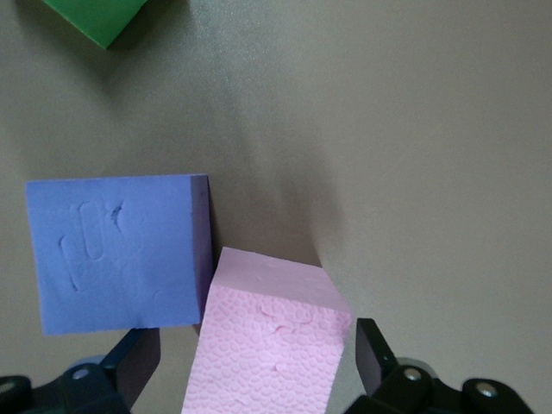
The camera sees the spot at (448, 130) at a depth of 19.5 cm.
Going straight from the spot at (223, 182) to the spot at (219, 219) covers 2.1 cm.
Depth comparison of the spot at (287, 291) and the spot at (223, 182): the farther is the spot at (223, 182).
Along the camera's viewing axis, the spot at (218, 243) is 19.1 cm out.
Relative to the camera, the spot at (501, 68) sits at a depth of 19.3 cm.
